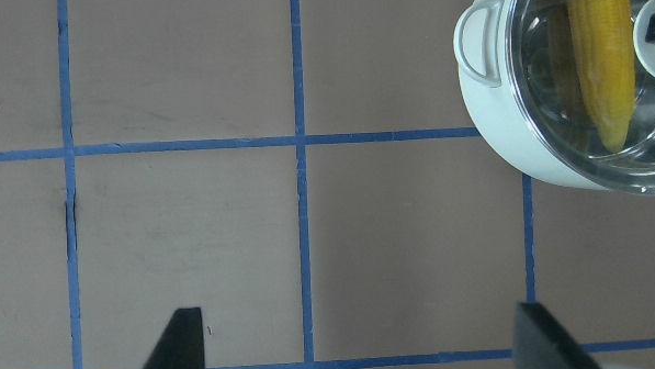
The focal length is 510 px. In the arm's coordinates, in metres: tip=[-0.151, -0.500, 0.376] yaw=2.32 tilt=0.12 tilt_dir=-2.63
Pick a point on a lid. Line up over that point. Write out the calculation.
Lid: pixel (586, 14)
Spot straight below the gripper: (316, 194)
Offset right in the picture ≈ 0.244 m
Offset up in the picture ≈ 0.169 m
Picture right, in the arm's axes = (cos(yaw), sin(yaw)) = (cos(2.32), sin(2.32)) = (-0.681, 0.732)
Picture up, in the arm's axes = (-sin(yaw), cos(yaw)) = (-0.732, -0.681)
Move = offset right · picture right + offset up · picture up = 0.244 · (-0.681, 0.732) + 0.169 · (-0.732, -0.681) = (-0.290, 0.064) m
Target = tip + move = (-0.151, -0.500) + (-0.290, 0.064) = (-0.441, -0.436) m
Length of the move = √((-0.290)² + 0.064²) = 0.297 m
Lined up already (within 0.02 m)? 0.297 ≥ 0.02, so no
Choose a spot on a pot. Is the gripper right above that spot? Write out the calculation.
Pot: pixel (529, 119)
Spot straight below the gripper: (316, 194)
Offset right in the picture ≈ 0.170 m
Offset up in the picture ≈ 0.073 m
Picture right, in the arm's axes = (cos(yaw), sin(yaw)) = (cos(2.32), sin(2.32)) = (-0.681, 0.732)
Picture up, in the arm's axes = (-sin(yaw), cos(yaw)) = (-0.732, -0.681)
Move = offset right · picture right + offset up · picture up = 0.170 · (-0.681, 0.732) + 0.073 · (-0.732, -0.681) = (-0.169, 0.075) m
Target = tip + move = (-0.151, -0.500) + (-0.169, 0.075) = (-0.320, -0.425) m
Length of the move = √((-0.169)² + 0.075²) = 0.185 m
Lined up (within 0.02 m)? 0.185 ≥ 0.02, so no
